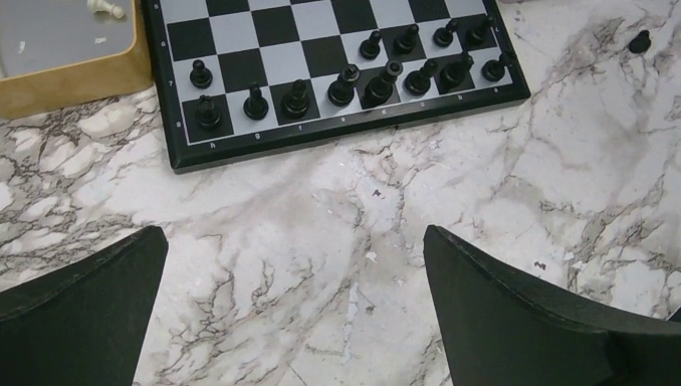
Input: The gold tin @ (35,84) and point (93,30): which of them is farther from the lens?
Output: My answer is point (93,30).
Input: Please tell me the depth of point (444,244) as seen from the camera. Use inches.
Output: I'd say 5.1 inches.
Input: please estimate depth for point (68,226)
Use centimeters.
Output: Maybe 28.4 centimeters.
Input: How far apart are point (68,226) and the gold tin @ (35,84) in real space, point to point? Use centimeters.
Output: They're about 9.5 centimeters apart.
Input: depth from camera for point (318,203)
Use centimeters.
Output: Roughly 31.9 centimeters from the viewpoint.
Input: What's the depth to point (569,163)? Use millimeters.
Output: About 365 millimeters.
